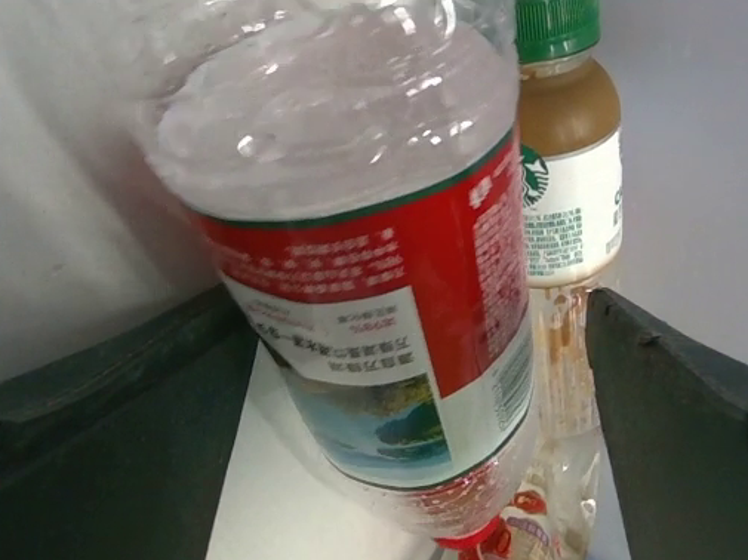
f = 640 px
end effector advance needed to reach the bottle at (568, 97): 59 mm.
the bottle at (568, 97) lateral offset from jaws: Right 41 mm.
